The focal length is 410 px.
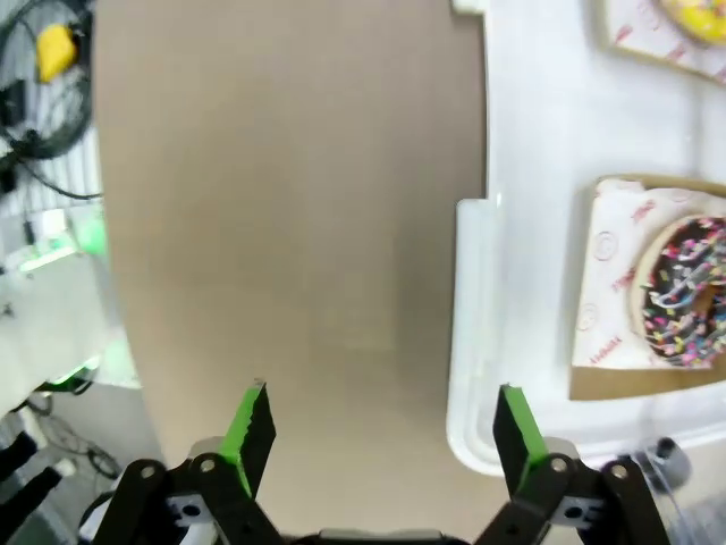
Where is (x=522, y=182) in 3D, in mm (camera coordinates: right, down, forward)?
(88, -55, 212)

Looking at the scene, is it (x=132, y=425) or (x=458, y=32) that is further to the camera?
(x=132, y=425)

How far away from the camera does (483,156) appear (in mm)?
217

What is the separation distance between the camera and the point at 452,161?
0.220m

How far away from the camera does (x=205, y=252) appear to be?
0.255 meters

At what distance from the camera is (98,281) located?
0.422 m

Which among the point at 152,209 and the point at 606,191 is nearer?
the point at 606,191

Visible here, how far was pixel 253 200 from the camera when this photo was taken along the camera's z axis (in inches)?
9.47

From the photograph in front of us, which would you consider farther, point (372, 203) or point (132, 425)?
point (132, 425)

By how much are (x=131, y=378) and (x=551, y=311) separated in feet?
1.685

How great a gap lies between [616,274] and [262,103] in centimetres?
23.6

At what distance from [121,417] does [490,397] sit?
194.2 cm

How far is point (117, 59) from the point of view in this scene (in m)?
0.217

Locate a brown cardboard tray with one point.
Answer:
(635, 385)

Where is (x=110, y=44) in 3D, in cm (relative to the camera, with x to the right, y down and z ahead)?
(-17.7, -16.6, 21.4)

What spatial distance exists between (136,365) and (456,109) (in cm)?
29.7

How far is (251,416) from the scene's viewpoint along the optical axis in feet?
0.406

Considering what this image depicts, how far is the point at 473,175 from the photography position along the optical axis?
0.221 metres
